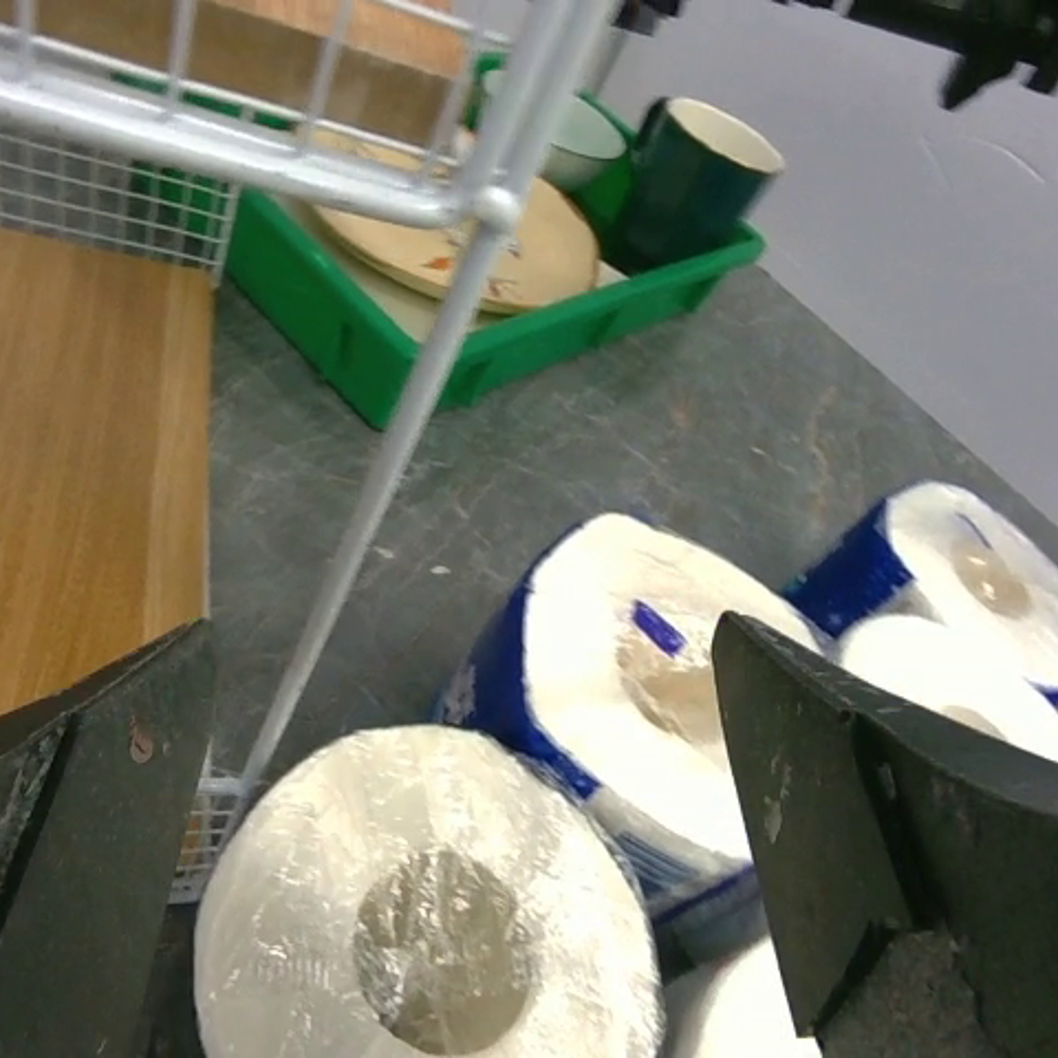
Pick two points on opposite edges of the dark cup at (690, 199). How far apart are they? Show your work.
True size ≈ 7.7 cm
Edges: (632, 171), (737, 223)
Apparent size = √((737 − 632)² + (223 − 171)²) = 117 px
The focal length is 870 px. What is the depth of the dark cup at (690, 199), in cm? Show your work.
Depth = focal length × true size / apparent size = 870 × 7.7 / 117 = 57.3 cm
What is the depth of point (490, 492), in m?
0.426
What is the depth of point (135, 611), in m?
0.298
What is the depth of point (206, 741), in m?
0.142
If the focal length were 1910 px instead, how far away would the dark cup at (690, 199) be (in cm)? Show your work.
Depth = focal length × true size / apparent size = 1910 × 7.7 / 117 = 125.7 cm
